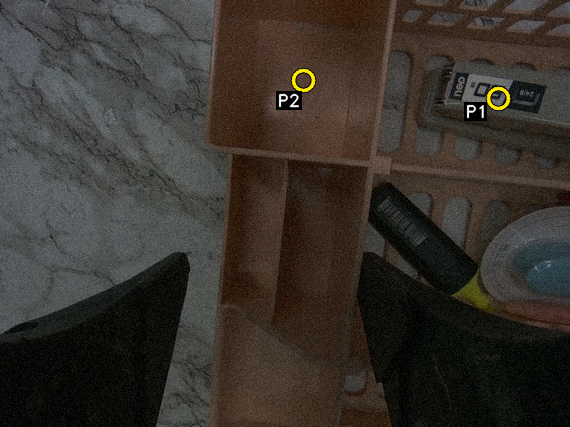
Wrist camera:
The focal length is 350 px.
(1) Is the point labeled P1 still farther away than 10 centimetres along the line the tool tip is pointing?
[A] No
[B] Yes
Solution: A
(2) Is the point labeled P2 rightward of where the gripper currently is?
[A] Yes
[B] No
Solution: A
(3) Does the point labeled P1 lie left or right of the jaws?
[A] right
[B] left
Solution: A
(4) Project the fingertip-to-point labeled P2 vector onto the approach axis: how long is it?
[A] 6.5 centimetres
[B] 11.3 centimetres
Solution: B
